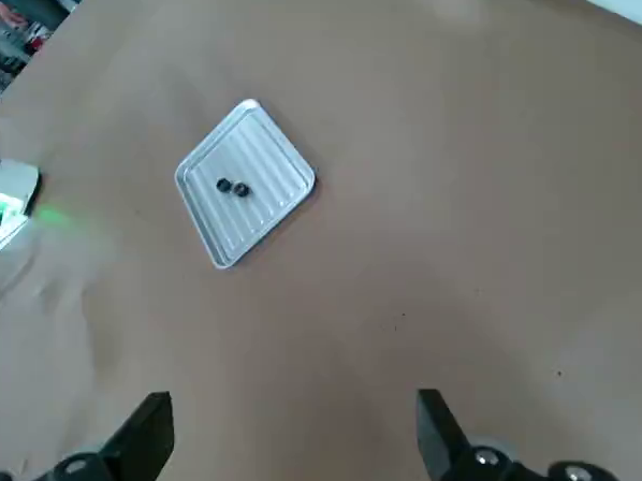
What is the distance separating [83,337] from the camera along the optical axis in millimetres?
725

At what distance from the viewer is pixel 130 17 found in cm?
110.9

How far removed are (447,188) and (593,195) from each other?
0.475 ft

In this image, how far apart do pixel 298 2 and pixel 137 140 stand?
422mm

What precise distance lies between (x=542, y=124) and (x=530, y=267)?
0.165 meters

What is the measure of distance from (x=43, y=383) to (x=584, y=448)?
32.38 inches

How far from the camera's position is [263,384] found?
51.1cm

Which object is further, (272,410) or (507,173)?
(272,410)

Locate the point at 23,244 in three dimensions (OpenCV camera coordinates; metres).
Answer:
(-0.693, 0.009, 0.960)

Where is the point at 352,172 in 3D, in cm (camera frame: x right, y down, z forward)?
(4.2, -9.1, 55.9)

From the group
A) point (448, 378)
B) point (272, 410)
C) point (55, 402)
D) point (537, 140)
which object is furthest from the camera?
point (55, 402)

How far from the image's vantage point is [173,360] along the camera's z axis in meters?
0.600

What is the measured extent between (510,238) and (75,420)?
2.284 ft

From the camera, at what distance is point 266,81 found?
72.2 centimetres

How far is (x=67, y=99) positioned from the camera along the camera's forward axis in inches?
44.32

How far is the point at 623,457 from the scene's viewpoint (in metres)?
0.325

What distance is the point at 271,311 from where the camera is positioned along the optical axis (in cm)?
54.5

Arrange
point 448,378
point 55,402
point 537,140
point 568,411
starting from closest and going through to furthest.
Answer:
point 568,411
point 448,378
point 537,140
point 55,402

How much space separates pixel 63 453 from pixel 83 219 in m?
0.449

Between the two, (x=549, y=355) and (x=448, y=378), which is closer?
(x=549, y=355)

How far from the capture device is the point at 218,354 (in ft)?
1.847

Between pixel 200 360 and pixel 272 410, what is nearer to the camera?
pixel 272 410

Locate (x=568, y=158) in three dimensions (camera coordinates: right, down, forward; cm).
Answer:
(25.6, -8.5, 42.7)
